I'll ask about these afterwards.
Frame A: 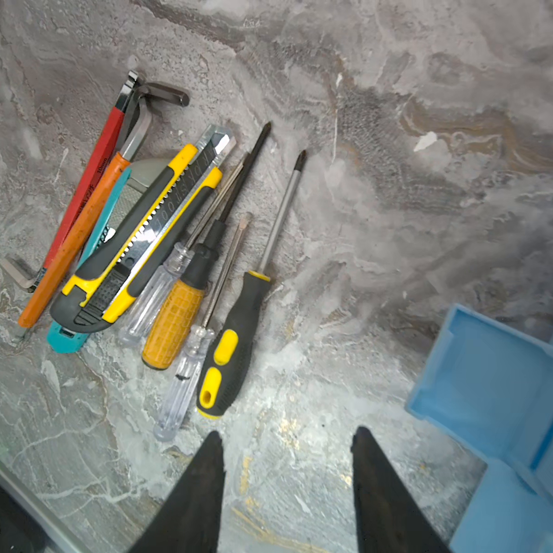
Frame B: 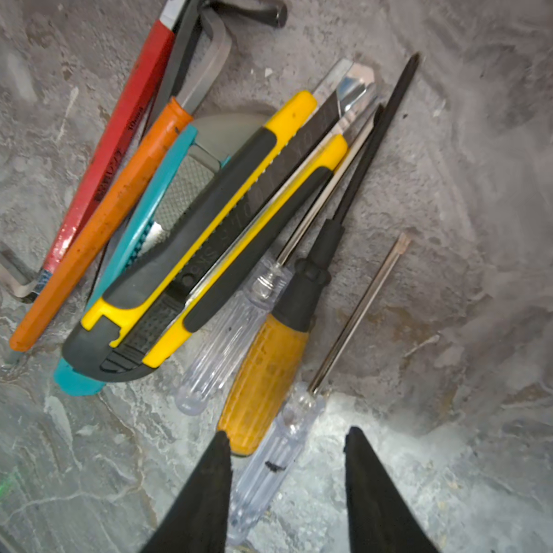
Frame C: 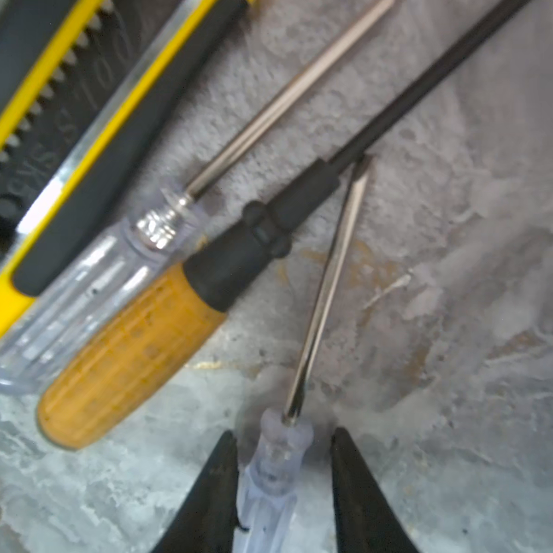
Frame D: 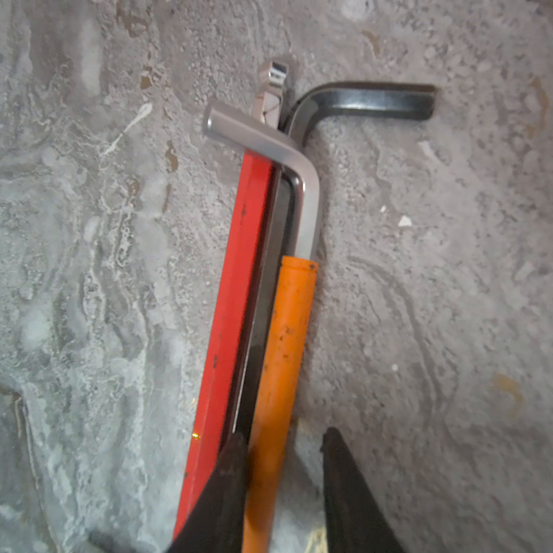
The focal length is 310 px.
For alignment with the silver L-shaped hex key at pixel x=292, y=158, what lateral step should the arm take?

0.5 centimetres to the right

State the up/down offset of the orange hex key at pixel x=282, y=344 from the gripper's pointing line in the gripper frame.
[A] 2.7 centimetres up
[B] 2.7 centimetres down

A

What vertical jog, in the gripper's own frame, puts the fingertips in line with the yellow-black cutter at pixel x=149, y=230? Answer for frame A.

1.9 centimetres up

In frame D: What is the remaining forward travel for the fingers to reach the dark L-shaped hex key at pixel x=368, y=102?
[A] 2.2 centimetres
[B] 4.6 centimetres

B

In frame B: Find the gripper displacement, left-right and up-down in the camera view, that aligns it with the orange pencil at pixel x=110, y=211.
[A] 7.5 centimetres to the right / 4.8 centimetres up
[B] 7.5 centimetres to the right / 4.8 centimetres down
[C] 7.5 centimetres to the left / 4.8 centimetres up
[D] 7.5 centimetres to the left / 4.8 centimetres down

C

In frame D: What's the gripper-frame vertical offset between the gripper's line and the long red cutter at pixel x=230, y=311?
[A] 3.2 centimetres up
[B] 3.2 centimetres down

A

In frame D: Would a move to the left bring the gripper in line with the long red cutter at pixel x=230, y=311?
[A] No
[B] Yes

B

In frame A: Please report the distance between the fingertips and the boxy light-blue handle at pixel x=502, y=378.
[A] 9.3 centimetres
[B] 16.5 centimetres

A

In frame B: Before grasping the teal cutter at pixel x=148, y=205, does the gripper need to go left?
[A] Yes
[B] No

A

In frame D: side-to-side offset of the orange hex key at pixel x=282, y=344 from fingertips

0.1 centimetres to the right

